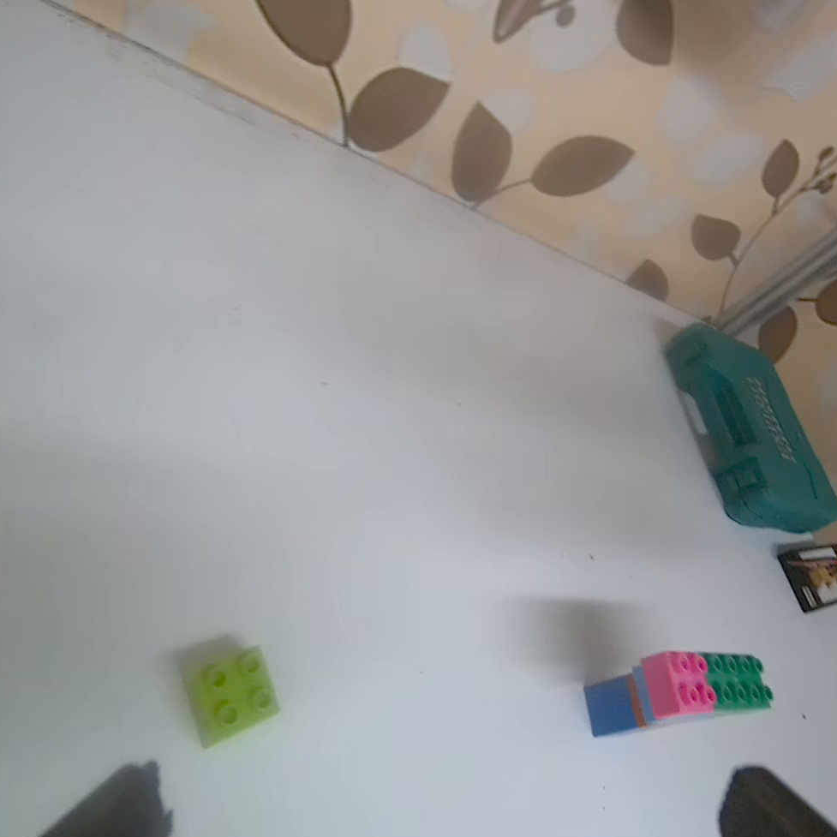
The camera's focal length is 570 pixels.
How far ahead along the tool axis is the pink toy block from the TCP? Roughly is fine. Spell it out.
seventeen centimetres
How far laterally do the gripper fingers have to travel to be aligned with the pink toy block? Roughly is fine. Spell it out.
right thirteen centimetres
